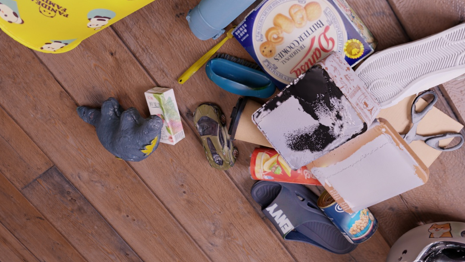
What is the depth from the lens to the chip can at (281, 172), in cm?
79.7
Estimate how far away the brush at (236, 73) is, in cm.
74.5
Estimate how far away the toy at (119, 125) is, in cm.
88.0
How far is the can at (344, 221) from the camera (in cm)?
81.2
